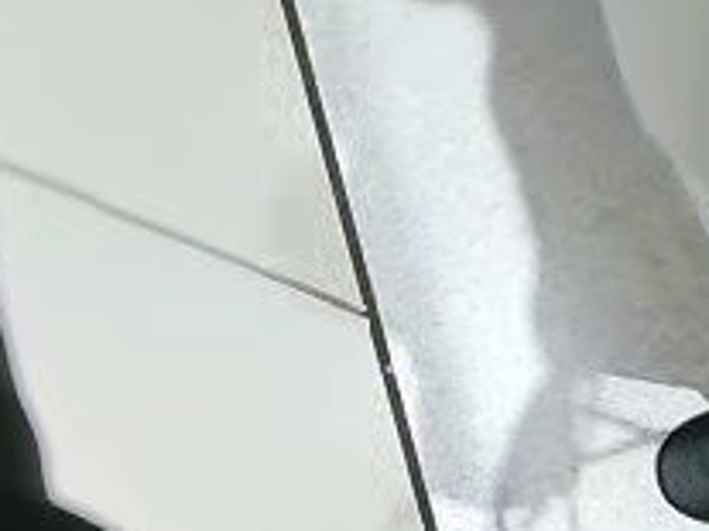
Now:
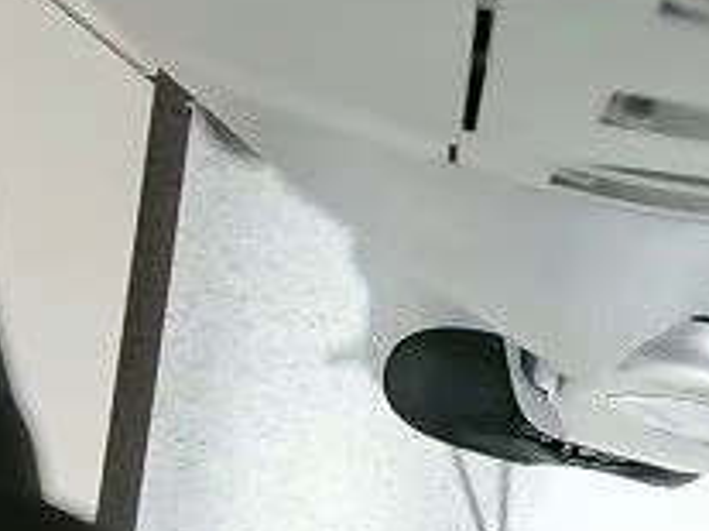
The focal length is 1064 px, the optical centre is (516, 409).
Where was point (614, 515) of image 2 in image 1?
out of view
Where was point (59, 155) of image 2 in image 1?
[342, 415]
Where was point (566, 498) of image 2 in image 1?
out of view
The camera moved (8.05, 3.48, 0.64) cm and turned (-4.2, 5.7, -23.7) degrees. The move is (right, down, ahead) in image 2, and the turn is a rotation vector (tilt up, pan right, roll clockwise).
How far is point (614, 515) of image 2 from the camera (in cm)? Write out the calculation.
Match in image 1: out of view, so can't triangulate
Estimated depth ≈ 57.5 cm
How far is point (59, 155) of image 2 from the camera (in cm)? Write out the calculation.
Match in image 1: (342, 415)
Lens distortion: too large to triangulate
Estimated depth ≈ 45.0 cm
